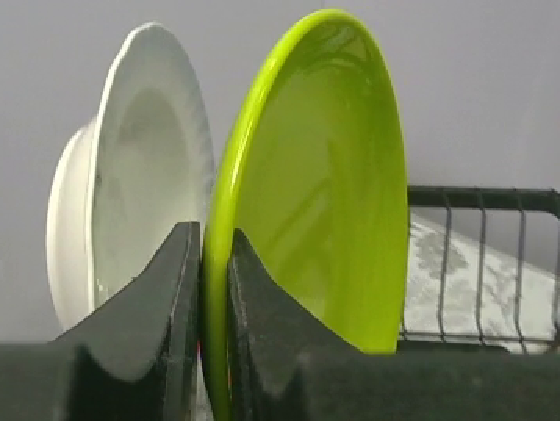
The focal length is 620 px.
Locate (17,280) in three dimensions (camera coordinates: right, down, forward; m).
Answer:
(-0.205, 0.056, 0.467)

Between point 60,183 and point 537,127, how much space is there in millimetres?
513

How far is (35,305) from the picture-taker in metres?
0.496

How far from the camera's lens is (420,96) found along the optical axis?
68.6 centimetres

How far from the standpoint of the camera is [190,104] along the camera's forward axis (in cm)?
34.8

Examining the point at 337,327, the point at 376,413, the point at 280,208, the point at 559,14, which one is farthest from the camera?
the point at 559,14

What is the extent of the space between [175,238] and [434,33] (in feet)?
1.849

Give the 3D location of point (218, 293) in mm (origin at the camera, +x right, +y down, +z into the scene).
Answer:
(-12, 16, 123)

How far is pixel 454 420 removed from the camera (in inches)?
1.30

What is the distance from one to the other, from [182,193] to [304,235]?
0.162 meters

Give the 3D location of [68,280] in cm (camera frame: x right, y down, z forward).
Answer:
(-8.4, 2.8, 23.9)

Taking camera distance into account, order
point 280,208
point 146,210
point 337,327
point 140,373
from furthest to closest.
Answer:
point 146,210
point 337,327
point 280,208
point 140,373

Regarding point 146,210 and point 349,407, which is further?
point 146,210

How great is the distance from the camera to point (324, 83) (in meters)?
0.205

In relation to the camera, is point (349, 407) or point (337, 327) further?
point (337, 327)

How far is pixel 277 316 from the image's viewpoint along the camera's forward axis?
9.1 centimetres

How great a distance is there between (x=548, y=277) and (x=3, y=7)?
57.8 cm

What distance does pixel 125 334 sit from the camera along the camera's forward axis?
0.269 ft

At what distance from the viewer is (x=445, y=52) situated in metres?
0.638

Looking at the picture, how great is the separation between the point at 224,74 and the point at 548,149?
0.328 metres

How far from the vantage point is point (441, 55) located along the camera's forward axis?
0.642 metres

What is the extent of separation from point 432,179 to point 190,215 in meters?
0.442

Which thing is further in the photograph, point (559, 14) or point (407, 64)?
point (407, 64)
